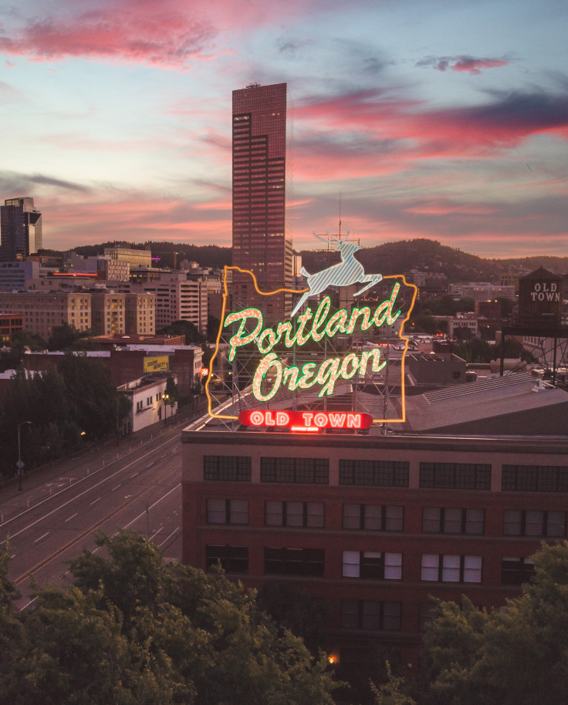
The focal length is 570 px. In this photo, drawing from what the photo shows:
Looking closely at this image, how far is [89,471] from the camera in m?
72.2

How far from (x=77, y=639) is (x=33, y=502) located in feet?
161

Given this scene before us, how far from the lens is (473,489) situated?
33.3 metres

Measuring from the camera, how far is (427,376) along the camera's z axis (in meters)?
63.7

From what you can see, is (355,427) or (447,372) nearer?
(355,427)

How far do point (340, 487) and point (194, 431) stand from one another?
31.2 feet

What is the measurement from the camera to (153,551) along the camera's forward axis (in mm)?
22141

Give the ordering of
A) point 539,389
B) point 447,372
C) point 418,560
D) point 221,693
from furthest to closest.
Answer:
point 447,372 → point 539,389 → point 418,560 → point 221,693

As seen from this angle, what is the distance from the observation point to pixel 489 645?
2008 centimetres

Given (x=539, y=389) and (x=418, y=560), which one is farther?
(x=539, y=389)

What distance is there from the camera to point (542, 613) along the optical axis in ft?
64.3

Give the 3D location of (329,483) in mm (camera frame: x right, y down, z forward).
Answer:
(2697, 7814, 34062)

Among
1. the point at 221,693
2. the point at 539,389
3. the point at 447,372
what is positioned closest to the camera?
the point at 221,693

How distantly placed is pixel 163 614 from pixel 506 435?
23.7 m

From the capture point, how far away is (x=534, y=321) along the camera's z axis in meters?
63.2

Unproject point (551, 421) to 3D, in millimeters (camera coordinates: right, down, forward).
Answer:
(16326, 4217, 34812)

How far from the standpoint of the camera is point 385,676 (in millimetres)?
30328

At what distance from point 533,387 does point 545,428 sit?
235 inches

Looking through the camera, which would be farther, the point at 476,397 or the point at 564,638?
the point at 476,397

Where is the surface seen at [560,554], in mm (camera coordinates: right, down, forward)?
(10364, 7560, 21359)

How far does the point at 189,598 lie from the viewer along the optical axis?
74.2 feet

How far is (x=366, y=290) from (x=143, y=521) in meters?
33.9

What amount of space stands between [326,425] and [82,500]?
1504 inches
